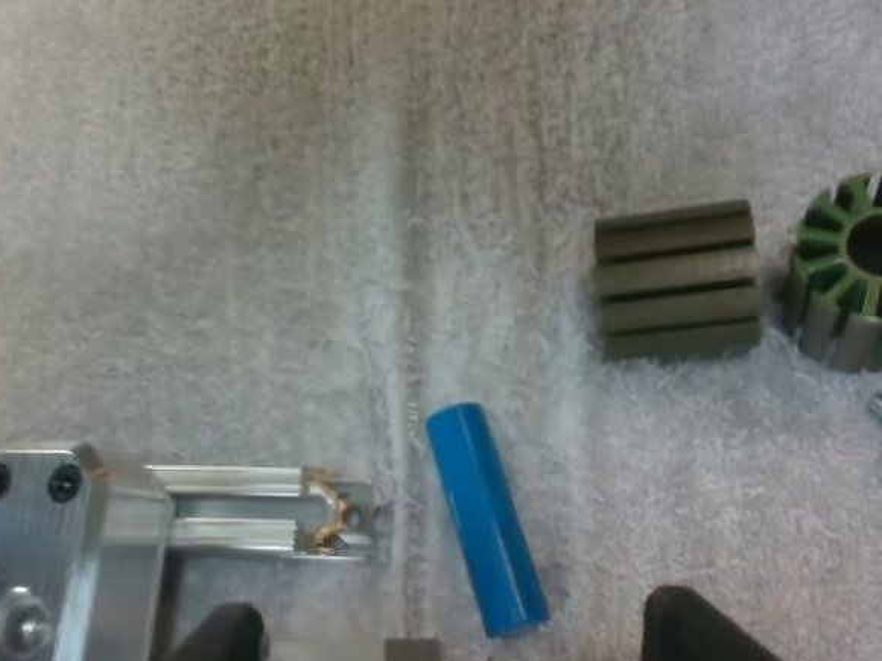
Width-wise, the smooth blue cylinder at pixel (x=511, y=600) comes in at 1.7 cm.
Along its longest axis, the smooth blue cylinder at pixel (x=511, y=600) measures 6.5 cm.
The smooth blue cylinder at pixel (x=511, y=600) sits 24.6 cm from the camera.
